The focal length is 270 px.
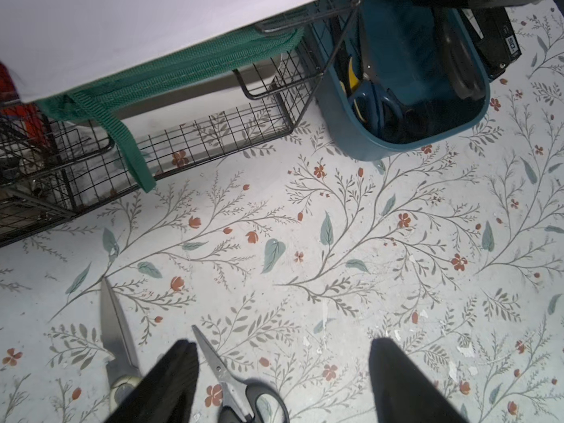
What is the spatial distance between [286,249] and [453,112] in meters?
0.23

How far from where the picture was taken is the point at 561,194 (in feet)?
1.15

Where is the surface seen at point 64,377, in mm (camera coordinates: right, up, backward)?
(-173, -123, -219)

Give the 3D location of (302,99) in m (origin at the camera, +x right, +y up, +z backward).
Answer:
(0.023, 0.118, -0.299)

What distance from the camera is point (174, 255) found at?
249 millimetres

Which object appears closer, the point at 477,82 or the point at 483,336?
the point at 477,82

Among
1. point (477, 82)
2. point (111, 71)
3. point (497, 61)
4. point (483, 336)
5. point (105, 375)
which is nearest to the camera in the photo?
point (111, 71)

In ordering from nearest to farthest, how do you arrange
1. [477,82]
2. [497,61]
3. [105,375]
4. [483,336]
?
1. [105,375]
2. [477,82]
3. [483,336]
4. [497,61]

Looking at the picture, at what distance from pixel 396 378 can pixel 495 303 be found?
31.0 centimetres

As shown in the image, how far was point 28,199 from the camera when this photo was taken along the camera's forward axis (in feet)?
0.57

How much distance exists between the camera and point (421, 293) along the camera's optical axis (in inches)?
11.43

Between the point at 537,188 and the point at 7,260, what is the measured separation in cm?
56.7

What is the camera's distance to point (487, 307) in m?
0.30

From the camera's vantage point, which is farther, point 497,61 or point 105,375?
point 497,61

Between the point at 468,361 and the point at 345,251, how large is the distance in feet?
0.55

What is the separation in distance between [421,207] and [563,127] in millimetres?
261

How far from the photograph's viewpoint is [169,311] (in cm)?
24.1

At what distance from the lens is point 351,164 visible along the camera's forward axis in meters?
0.30

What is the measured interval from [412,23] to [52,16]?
1.185 feet

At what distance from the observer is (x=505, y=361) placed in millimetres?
296

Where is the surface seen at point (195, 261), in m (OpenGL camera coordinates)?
(-0.080, -0.043, -0.251)

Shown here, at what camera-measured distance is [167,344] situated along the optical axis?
0.24 metres

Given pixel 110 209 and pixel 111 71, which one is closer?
pixel 111 71
